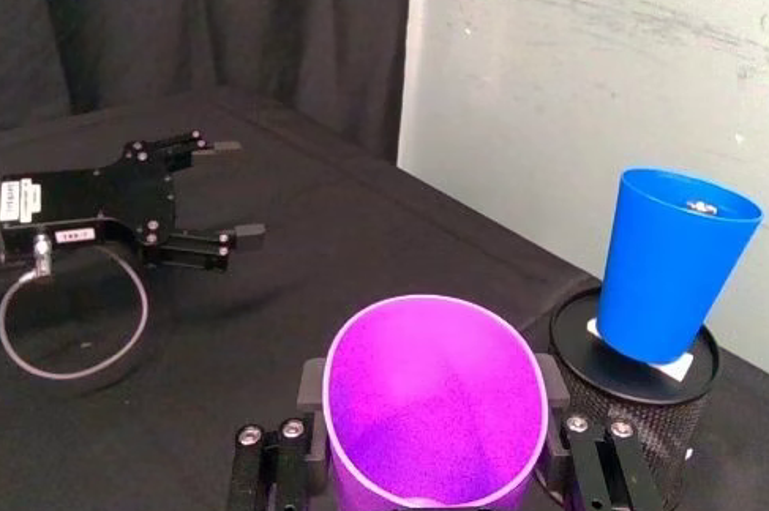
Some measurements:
**Pick the nearer of the purple cup seen at (x=412, y=391) and the blue cup seen at (x=684, y=229).**
purple cup

**The blue cup seen at (x=684, y=229) length? (in centimeters)**
9.4

